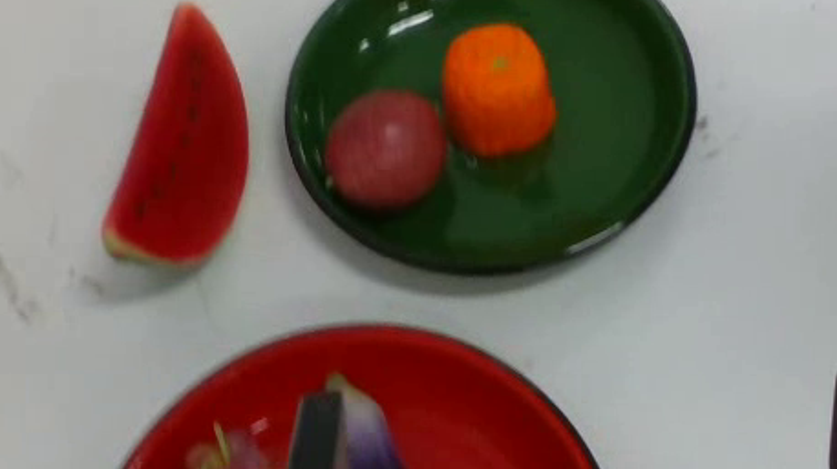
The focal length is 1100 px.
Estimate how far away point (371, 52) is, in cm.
65.5
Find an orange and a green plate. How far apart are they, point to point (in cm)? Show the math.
Orange: pixel (497, 93), depth ≈ 58.0 cm
Green plate: pixel (541, 205), depth ≈ 59.9 cm
Offset in the image plane ≈ 6.3 cm
Depth offset = 59.9 − 58.0 = 1.9 cm
Straight-line distance = √(offset in the image plane² + depth offset²) = √(6.3² + 1.9²) = 6.6 cm
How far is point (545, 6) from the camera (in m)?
0.654
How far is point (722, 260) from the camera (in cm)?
57.5
